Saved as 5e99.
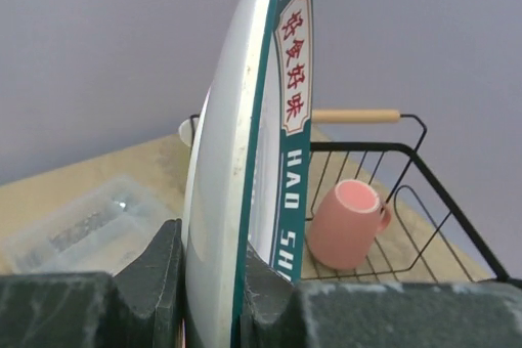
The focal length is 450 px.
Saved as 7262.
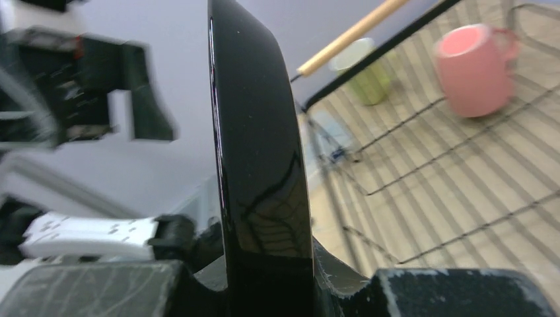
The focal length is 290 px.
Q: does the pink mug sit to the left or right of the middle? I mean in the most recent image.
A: right
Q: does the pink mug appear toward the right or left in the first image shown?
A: right
